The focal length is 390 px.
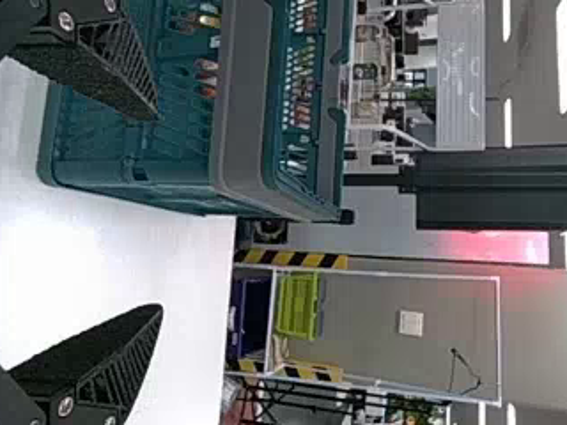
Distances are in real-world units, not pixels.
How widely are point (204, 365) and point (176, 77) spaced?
20.78 inches

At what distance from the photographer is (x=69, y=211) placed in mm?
423

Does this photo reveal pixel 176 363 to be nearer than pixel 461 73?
Yes

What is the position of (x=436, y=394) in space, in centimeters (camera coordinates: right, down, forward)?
(72.3, 85.6, 175.8)

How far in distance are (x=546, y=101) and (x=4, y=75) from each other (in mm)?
5021

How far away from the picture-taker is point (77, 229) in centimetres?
43.2

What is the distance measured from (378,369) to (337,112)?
6.166 ft

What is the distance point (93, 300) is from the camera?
0.456m

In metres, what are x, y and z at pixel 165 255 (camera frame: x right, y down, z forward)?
(-0.173, 0.064, 0.584)

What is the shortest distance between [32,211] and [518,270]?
2198 millimetres

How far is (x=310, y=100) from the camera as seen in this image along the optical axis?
24.76 inches

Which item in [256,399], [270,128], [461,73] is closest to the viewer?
[270,128]

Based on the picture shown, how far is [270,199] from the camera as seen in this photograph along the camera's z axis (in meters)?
0.376

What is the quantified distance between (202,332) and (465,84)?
1.573 m

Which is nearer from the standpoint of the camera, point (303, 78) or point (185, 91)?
point (185, 91)

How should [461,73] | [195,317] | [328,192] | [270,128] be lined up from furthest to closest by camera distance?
[461,73] → [195,317] → [328,192] → [270,128]

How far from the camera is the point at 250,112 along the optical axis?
322 millimetres

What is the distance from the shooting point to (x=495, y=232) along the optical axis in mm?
2071

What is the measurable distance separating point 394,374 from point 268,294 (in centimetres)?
82.9

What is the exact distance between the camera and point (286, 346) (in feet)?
7.148

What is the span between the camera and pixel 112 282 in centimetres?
48.4

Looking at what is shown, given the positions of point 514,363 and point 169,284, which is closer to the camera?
point 169,284

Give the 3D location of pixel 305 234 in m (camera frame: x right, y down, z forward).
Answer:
(0.142, 0.137, 2.399)
